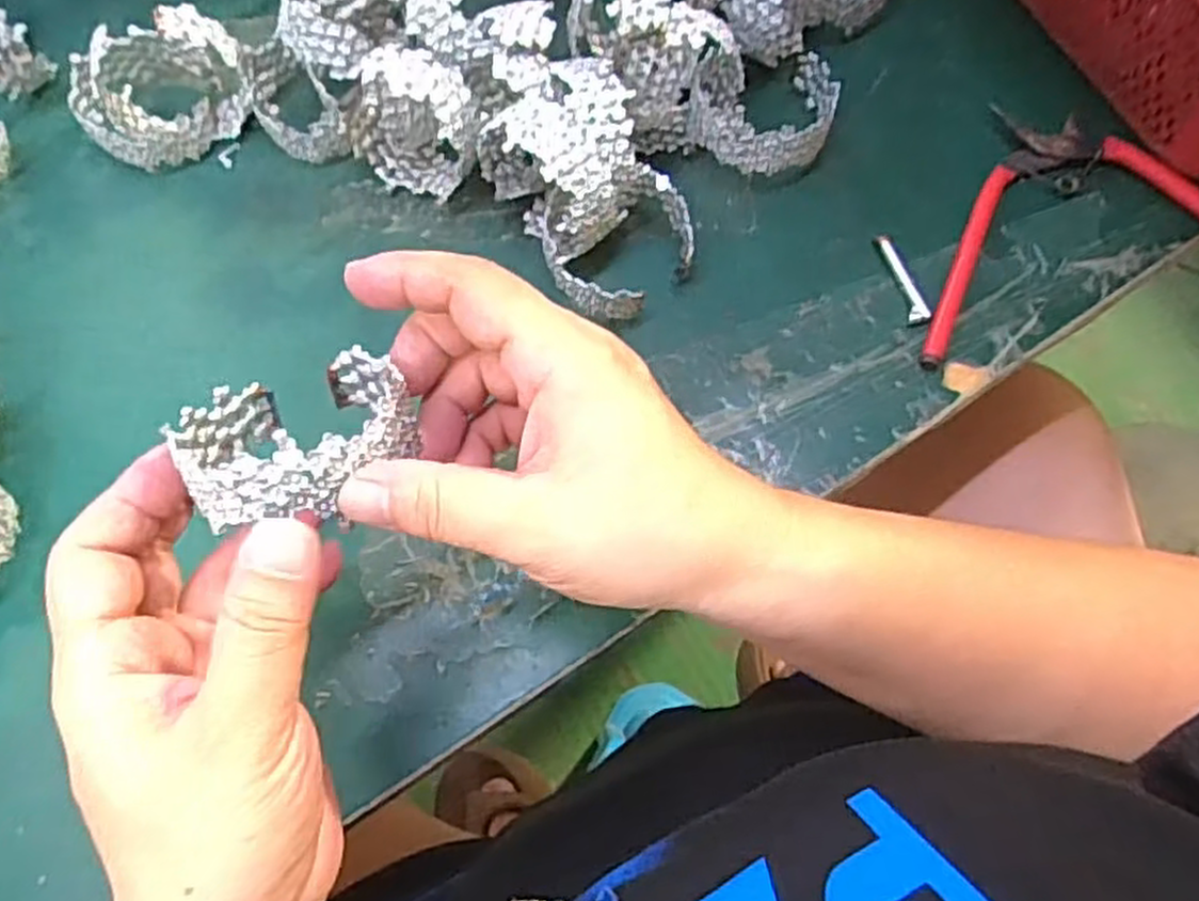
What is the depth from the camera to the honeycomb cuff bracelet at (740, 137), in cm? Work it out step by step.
Edge pixels: (690, 114), (835, 114)
True size parallel to the image plane ≈ 6.3 cm
Apparent size = 835 - 690 = 145 px
Focal length ≈ 830 px
Distance from the camera = focal length · true size / apparent size = 830 · 6.3 / 145 = 36.1 cm
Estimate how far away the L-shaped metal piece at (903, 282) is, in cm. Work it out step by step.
Edge pixels: (883, 235), (923, 324)
True size parallel to the image plane ≈ 4.1 cm
Apparent size = √((923 - 883)² + (324 - 235)²) = 98 px
Distance from the camera = focal length · true size / apparent size = 830 · 4.1 / 98 = 34.7 cm
